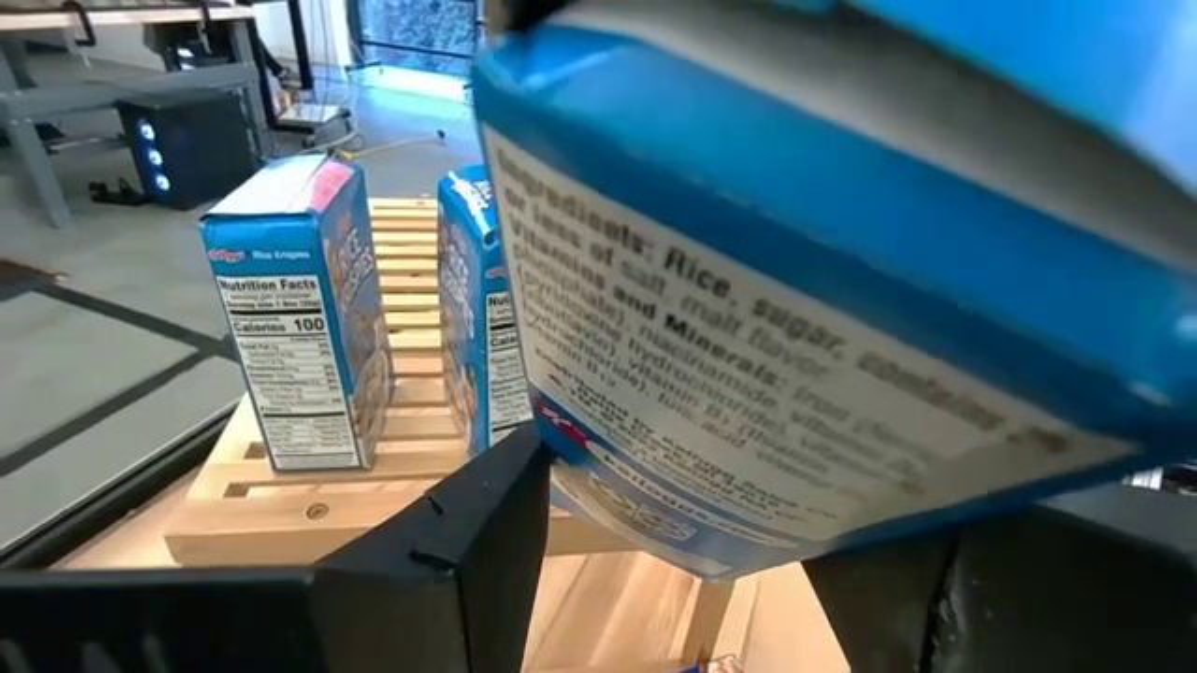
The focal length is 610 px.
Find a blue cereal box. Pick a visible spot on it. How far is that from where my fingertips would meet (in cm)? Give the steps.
Where the fingertips would meet: pixel (660, 448), depth ≈ 11.0 cm
Blue cereal box: pixel (288, 243), depth ≈ 21.3 cm
Forward = object depth - fingertip depth = 21.3 - 11.0 = 10.3 cm
Right of the fingertips ≈ -12.2 cm
Down from the fingertips ≈ -5.4 cm
Total distance = sqrt(forward^2 + right^2 + down^2) = sqrt(10.3^2 + (-12.2)^2 + (-5.4)^2) = 16.9 cm
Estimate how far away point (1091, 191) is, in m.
0.039
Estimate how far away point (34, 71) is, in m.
2.633
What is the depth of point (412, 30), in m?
4.379
